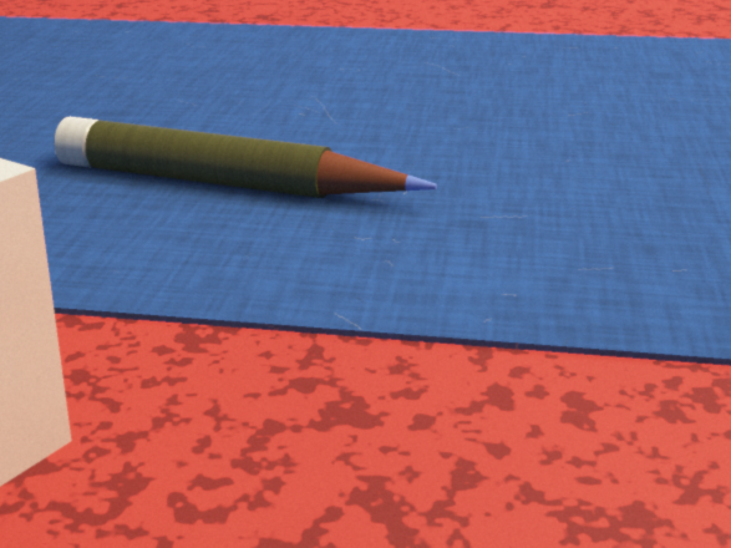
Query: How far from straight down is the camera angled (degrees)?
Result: Approx. 64 deg
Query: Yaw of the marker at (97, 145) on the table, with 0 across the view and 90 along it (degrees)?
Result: Approx. 19 deg
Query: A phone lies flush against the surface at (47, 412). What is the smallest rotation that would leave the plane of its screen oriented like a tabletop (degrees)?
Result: Approx. 90 deg
